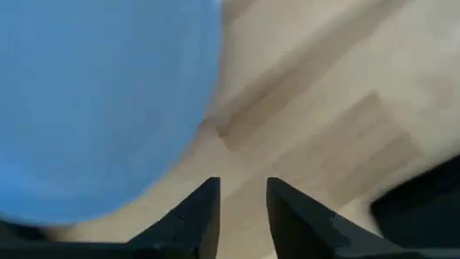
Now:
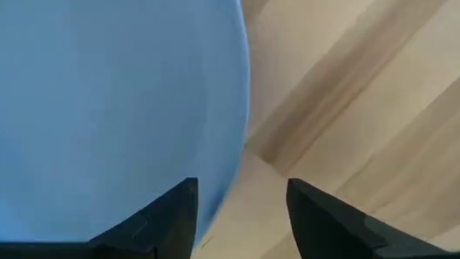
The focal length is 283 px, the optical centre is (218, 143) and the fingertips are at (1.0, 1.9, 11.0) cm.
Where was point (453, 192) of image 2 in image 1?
[351, 177]
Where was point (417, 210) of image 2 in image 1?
[326, 188]
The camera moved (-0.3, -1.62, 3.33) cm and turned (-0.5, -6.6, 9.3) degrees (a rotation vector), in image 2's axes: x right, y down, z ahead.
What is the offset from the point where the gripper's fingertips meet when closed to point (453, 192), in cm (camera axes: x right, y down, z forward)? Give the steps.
Same point in image 1: (351, 177)
Lens distortion: small
Without the rotation = (351, 177) rotated by (0.5, 6.6, -9.3) degrees = (397, 151)
Shift in x = 397 - 453 = -56 px
Pixels from centre = 397 - 218 = 179 px
Depth = (focal length · move right - pixels from centre · move ahead) / shift = (283 · (-0.3) - 179 · 3.33) / (-56) = (-84.9 - 596.07) / (-56) = -680.97 / (-56) = 12.2 cm
Right of the camera ≈ 10.3 cm
Down from the camera ≈ 2.1 cm
Offset = (right, down, depth) - fingertips = (10.3, 2.1, 12.2) - (1.0, 1.9, 11.0) = (9.3, 0.2, 1.2) cm
Between the fingers? no
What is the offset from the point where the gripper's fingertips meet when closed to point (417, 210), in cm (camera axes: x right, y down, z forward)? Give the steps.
Same point in image 1: (326, 188)
Lens distortion: small
Without the rotation = (326, 188) rotated by (0.5, 6.6, -9.3) degrees = (371, 166)
Shift in x = 371 - 417 = -46 px
Pixels from centre = 371 - 218 = 153 px
Depth = (focal length · move right - pixels from centre · move ahead) / shift = (283 · (-0.3) - 153 · 3.33) / (-46) = (-84.9 - 509.49) / (-46) = -594.39 / (-46) = 12.9 cm
Right of the camera = (x - centre x) · depth / focal length = (417 - 218) · 12.9 / 283 = 9.1 cm
Down from the camera = (y - centre y) · depth / focal length = (210 - 143) · 12.9 / 283 = 3.1 cm
Offset = (right, down, depth) - fingertips = (9.1, 3.1, 12.9) - (1.0, 1.9, 11.0) = (8.1, 1.2, 1.9) cm
Between the fingers? no
